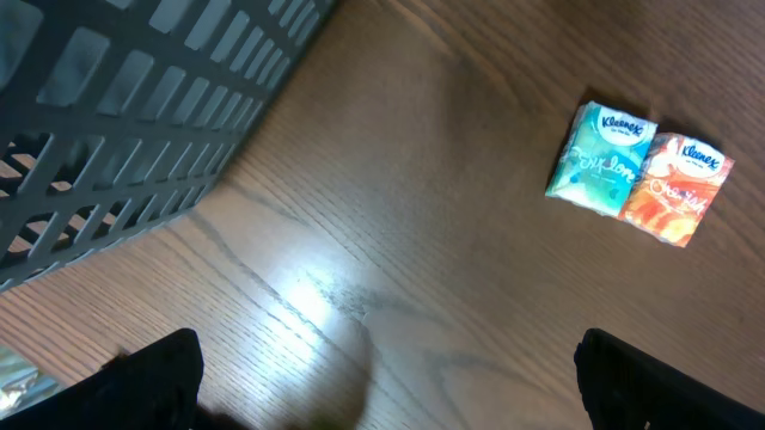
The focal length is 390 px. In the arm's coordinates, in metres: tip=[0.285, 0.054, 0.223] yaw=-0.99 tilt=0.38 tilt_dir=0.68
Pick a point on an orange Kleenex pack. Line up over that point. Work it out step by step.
Orange Kleenex pack: pixel (686, 167)
Where the gripper would land: (395, 233)
Gap right in the picture ~ 0.211 m
Gap up in the picture ~ 0.058 m
Picture right, in the arm's axes = (cos(yaw), sin(yaw)) = (cos(-0.99), sin(-0.99)) = (0.549, -0.836)
Picture up, in the arm's axes = (-sin(yaw), cos(yaw)) = (0.836, 0.549)
Move = gap right * picture right + gap up * picture up = 0.211 * (0.549, -0.836) + 0.058 * (0.836, 0.549) = (0.164, -0.145) m
New position = tip + move = (0.285, 0.054) + (0.164, -0.145) = (0.449, -0.091) m
Length of the move = sqrt(0.164**2 + (-0.145)**2) = 0.219 m
Lined up to begin with (within 0.02 m)? 0.219 >= 0.02, so no
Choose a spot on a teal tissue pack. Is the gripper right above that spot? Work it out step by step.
Teal tissue pack: pixel (595, 174)
Where the gripper would land: (395, 233)
Gap right in the picture ~ 0.147 m
Gap up in the picture ~ 0.051 m
Picture right, in the arm's axes = (cos(yaw), sin(yaw)) = (cos(-0.99), sin(-0.99)) = (0.549, -0.836)
Picture up, in the arm's axes = (-sin(yaw), cos(yaw)) = (0.836, 0.549)
Move = gap right * picture right + gap up * picture up = 0.147 * (0.549, -0.836) + 0.051 * (0.836, 0.549) = (0.123, -0.095) m
New position = tip + move = (0.285, 0.054) + (0.123, -0.095) = (0.408, -0.041) m
Length of the move = sqrt(0.123**2 + (-0.095)**2) = 0.155 m
Lined up (within 0.02 m)? 0.155 >= 0.02, so no
